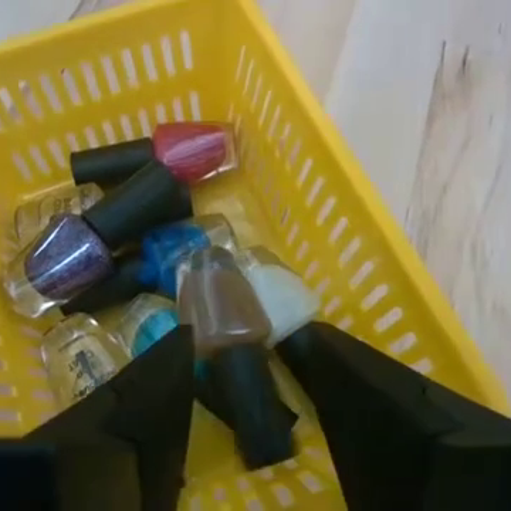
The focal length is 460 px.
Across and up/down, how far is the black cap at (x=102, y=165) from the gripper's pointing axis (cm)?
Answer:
5.1 centimetres to the left and 3.0 centimetres up
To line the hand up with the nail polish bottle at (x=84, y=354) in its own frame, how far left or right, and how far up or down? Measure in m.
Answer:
0.050 metres to the left and 0.020 metres down
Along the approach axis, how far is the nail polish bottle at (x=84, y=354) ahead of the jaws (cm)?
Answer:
2.6 centimetres
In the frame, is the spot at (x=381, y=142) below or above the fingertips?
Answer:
above
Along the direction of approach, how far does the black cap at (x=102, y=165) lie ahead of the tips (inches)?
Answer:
2.9 inches
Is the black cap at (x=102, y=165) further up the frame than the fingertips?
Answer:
yes
